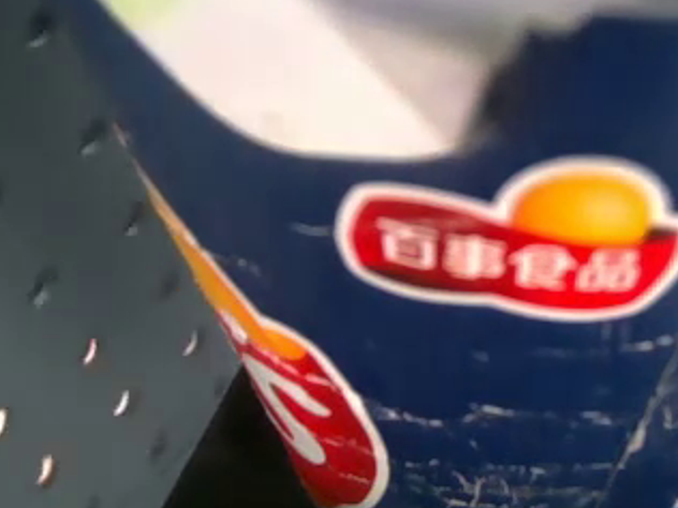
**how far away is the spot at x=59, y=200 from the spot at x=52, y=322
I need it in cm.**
roughly 3 cm

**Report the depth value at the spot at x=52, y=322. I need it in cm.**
The camera is 16 cm from the spot at x=52, y=322.

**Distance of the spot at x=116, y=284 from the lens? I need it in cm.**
Around 17 cm.

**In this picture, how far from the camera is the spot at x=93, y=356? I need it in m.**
The depth is 0.17 m.

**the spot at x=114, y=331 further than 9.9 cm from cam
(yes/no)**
Yes

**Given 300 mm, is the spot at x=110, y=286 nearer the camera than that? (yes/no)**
Yes

